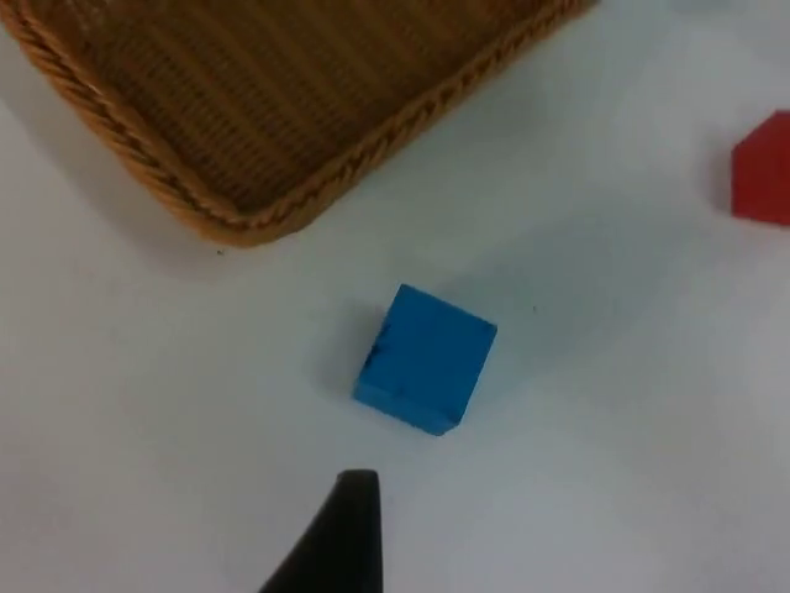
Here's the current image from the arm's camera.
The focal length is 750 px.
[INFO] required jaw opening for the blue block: 4.9 cm
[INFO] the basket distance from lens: 41.1 cm
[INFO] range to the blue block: 34.2 cm
